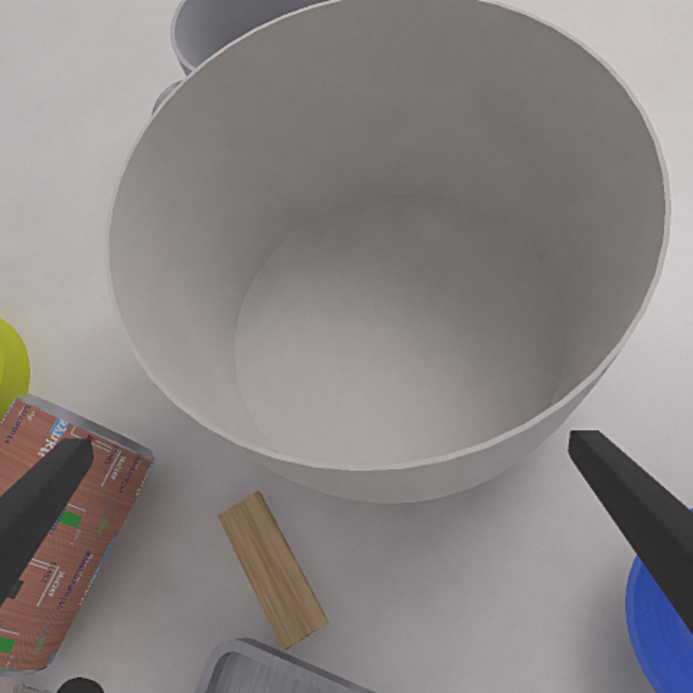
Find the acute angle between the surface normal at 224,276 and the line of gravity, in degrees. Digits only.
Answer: 82
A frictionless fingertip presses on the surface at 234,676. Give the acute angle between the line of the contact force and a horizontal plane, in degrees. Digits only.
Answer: 90
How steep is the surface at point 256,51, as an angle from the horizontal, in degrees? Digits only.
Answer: 90
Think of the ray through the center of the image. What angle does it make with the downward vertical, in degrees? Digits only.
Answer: 24
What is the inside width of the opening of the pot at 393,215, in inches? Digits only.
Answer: 8
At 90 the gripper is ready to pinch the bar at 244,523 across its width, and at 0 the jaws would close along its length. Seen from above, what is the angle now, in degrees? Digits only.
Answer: 61
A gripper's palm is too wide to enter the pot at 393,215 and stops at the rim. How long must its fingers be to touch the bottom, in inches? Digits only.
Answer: 5
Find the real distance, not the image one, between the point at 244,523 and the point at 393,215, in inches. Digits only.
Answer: 8
